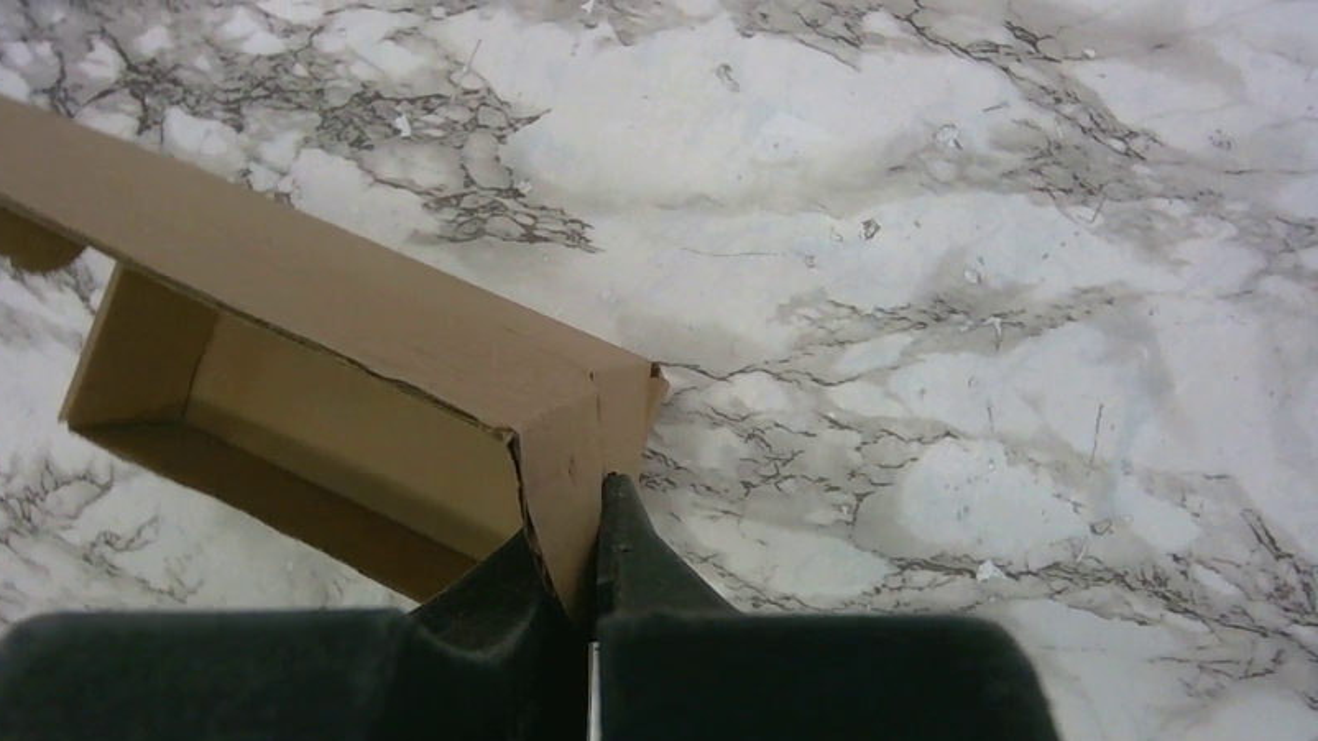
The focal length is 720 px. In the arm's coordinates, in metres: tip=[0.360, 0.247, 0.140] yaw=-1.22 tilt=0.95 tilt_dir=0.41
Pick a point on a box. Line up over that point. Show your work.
Box: pixel (309, 377)
Spot straight below the gripper: (639, 473)
Offset right in the picture ≈ -0.121 m
Offset up in the picture ≈ 0.036 m
Picture right, in the arm's axes = (cos(yaw), sin(yaw)) = (cos(-1.22), sin(-1.22)) = (0.344, -0.939)
Picture up, in the arm's axes = (-sin(yaw), cos(yaw)) = (0.939, 0.344)
Move = offset right · picture right + offset up · picture up = -0.121 · (0.344, -0.939) + 0.036 · (0.939, 0.344) = (-0.008, 0.126) m
Goal = tip + move = (0.360, 0.247) + (-0.008, 0.126) = (0.352, 0.373) m
Length of the move = √((-0.008)² + 0.126²) = 0.126 m
Lined up already (within 0.02 m)? 0.126 ≥ 0.02, so no
